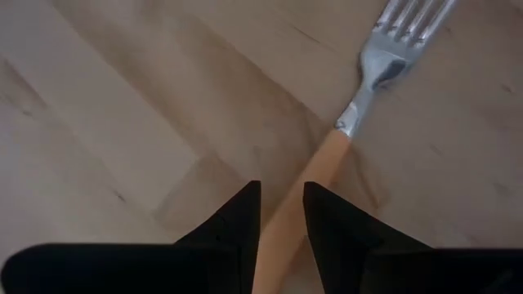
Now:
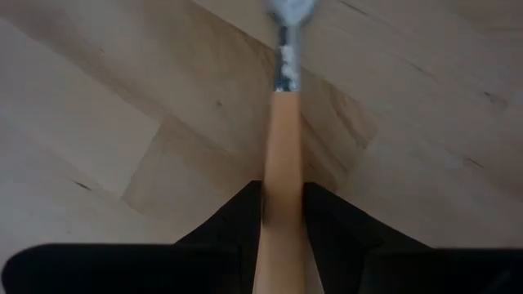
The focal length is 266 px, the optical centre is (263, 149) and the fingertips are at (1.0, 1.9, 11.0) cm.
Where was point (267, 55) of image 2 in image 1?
[306, 118]
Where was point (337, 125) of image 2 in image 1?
[357, 184]
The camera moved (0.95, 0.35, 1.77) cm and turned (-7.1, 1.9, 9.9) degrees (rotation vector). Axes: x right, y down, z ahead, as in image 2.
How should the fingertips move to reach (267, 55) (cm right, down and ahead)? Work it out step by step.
Same point in image 1: (306, 118)
Lens distortion: small
With the camera's turn undone = (306, 118) rotated by (7.1, -1.9, -9.9) degrees = (289, 78)
Shift in y = 78 − 55 = 23 px
Pixels from centre = 78 − 149 = -71 px
Depth = (focal length × move down − pixels from centre × move ahead) ÷ shift = (266 × 0.35 − (-71) × 1.77) ÷ 23 = (93.1 − (-125.67)) ÷ 23 = 218.77 ÷ 23 = 9.5 cm
Right of the camera = (x − centre x) × depth ÷ focal length = (267 − 263) × 9.5 ÷ 266 = 0.1 cm
Down from the camera = (y − centre y) × depth ÷ focal length = (55 − 149) × 9.5 ÷ 266 = -3.4 cm
From the fingertips = (right, down, depth) − fingertips = (0.1, -3.4, 9.5) − (1.0, 1.9, 11.0) = (-0.9, -5.3, -1.5) cm
Between the fingers? no
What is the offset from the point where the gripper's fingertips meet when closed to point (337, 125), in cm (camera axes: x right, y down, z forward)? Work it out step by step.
Same point in image 1: (357, 184)
Lens distortion: small, but the shift is too small to rely on once the turn is undone
Depth by eye ≈ 10.2 cm
Right of the camera = (x − centre x) × depth ÷ focal length = (337 − 263) × 10.2 ÷ 266 = 2.8 cm
Down from the camera = (y − centre y) × depth ÷ focal length = (125 − 149) × 10.2 ÷ 266 = -0.9 cm
From the fingertips = (right, down, depth) − fingertips = (2.8, -0.9, 10.2) − (1.0, 1.9, 11.0) = (1.8, -2.8, -0.8) cm
Between the fingers? no
